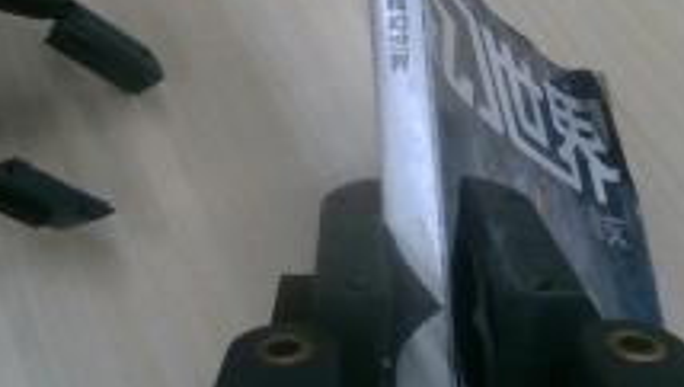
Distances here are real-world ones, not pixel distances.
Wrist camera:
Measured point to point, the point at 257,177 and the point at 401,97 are 7.2 inches apart.
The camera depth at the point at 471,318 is 3.5 inches.
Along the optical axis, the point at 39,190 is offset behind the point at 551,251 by 5.6 inches.
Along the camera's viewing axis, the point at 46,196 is 8.9 inches out.
